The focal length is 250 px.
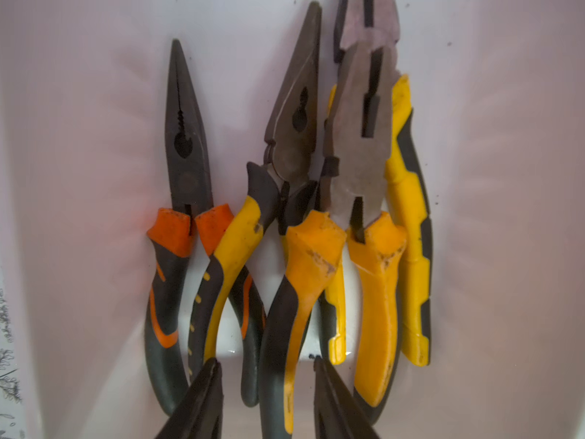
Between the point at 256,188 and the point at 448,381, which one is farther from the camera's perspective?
the point at 448,381

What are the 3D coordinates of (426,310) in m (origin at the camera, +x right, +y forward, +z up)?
(0.060, 0.114, -0.038)

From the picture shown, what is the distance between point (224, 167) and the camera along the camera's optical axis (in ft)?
0.376

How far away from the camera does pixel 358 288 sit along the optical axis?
0.417 ft

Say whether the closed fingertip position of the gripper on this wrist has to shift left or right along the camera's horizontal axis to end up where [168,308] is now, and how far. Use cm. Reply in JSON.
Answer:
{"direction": "left", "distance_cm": 4.9}

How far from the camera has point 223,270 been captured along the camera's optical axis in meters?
0.096

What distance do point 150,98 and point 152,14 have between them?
3.1 cm

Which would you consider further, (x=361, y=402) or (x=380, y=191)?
(x=361, y=402)

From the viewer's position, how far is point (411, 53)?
11.1 cm

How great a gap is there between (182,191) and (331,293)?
7.9cm

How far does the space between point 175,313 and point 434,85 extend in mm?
150

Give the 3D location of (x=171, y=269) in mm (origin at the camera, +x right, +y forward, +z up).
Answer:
(-54, 104, -21)

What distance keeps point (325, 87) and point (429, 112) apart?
0.155ft

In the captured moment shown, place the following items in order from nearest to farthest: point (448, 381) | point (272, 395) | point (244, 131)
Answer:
point (272, 395) < point (244, 131) < point (448, 381)

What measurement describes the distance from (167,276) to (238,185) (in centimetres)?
5.0

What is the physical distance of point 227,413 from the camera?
0.440 ft

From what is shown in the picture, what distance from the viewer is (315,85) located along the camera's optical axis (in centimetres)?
10.2

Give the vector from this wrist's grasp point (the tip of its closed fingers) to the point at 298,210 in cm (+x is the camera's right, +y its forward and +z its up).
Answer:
(0.9, 1.0, 5.7)

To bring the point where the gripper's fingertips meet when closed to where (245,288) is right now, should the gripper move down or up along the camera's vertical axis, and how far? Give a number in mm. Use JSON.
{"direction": "up", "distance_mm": 24}

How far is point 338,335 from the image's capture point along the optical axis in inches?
4.52

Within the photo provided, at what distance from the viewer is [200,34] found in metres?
0.104

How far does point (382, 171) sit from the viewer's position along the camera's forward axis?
0.096 meters

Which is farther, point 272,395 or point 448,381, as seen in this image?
point 448,381

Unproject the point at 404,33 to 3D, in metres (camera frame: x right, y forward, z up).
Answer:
(0.047, 0.110, 0.073)

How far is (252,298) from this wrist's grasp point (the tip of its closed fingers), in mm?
29

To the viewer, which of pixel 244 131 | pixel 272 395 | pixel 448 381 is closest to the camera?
pixel 272 395

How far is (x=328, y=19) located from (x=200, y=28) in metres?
0.054
